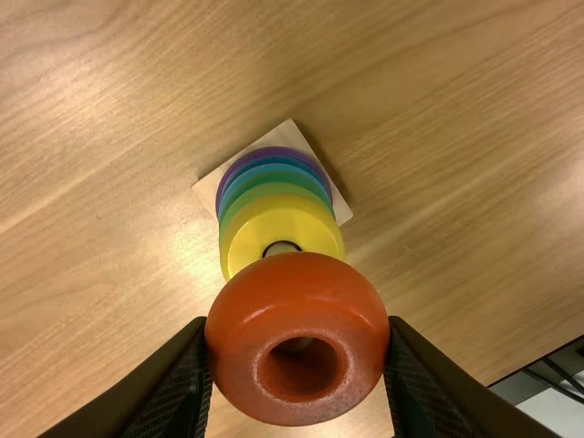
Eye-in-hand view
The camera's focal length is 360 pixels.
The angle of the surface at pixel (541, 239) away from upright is 90 deg.
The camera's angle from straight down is 16 deg.
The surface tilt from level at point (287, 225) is 7 deg.
